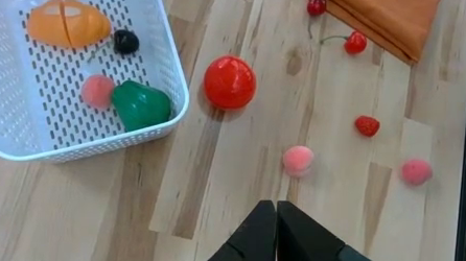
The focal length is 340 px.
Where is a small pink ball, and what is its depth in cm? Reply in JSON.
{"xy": [416, 170], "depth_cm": 39.7}
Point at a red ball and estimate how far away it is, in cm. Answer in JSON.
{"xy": [230, 79], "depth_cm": 33.8}
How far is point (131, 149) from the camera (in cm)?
34.1
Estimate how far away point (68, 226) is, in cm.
31.6
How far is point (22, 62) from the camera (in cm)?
32.5
